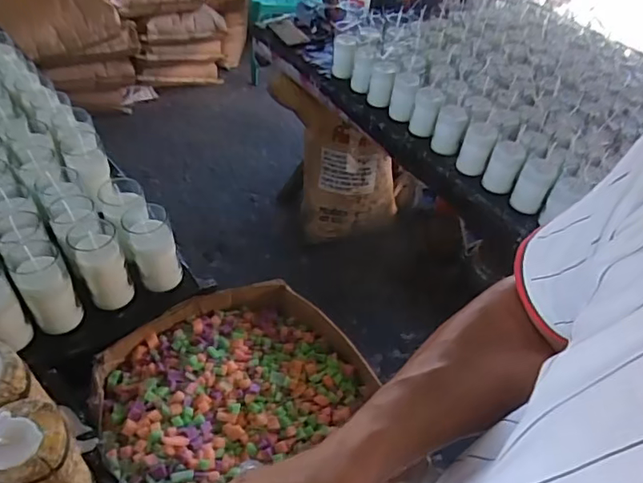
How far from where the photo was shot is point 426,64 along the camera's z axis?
4.351 ft

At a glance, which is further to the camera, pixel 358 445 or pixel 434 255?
pixel 434 255

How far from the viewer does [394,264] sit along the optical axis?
6.183 ft

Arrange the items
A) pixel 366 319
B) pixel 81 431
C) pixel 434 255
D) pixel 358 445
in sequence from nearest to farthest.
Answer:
pixel 358 445
pixel 81 431
pixel 366 319
pixel 434 255

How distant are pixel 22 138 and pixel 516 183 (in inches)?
36.94

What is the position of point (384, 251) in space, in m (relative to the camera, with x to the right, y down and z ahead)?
(0.229, 0.040, 1.886)

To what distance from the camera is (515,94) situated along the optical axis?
1.229 metres

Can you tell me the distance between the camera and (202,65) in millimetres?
2543

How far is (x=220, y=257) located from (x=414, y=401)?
5.081 feet

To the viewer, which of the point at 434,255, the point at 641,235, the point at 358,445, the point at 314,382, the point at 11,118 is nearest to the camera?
the point at 641,235

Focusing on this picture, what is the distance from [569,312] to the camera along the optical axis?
354mm

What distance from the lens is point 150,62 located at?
7.604ft

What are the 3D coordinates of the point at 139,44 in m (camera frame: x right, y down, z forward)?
(-0.747, -0.805, 2.195)

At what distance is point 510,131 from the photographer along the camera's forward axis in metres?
1.129

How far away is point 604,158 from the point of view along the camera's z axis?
1.067 meters

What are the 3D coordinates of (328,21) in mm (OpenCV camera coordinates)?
(22, -678, 1655)

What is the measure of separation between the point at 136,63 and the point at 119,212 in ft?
5.616

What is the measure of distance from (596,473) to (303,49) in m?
1.472

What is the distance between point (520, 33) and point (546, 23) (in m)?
0.143

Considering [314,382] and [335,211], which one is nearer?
[314,382]

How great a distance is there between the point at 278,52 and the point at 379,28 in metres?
0.303

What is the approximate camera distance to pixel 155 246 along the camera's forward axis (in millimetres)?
777
